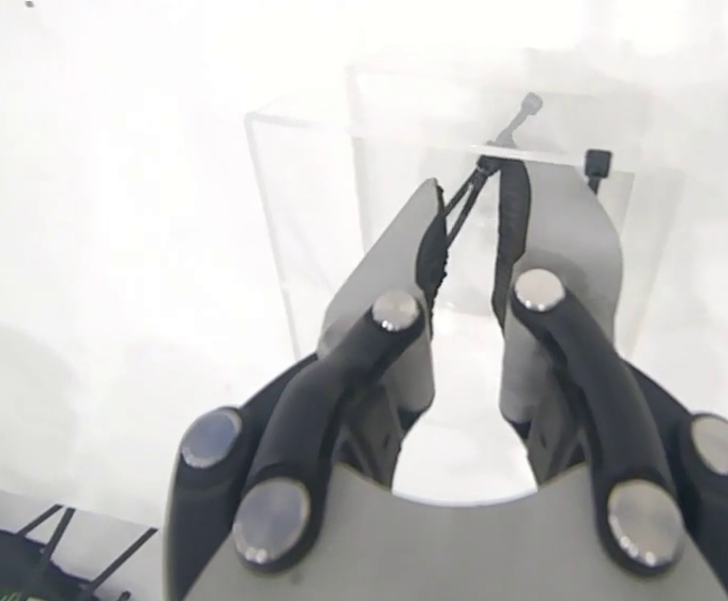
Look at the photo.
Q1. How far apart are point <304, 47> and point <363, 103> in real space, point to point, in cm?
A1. 2.2 cm or so.

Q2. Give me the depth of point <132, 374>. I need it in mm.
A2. 315 mm or so.

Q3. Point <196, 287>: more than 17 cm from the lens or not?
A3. Yes

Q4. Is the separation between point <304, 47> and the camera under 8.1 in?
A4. Yes

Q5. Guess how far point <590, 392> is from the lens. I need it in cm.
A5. It's roughly 7.1 cm from the lens.

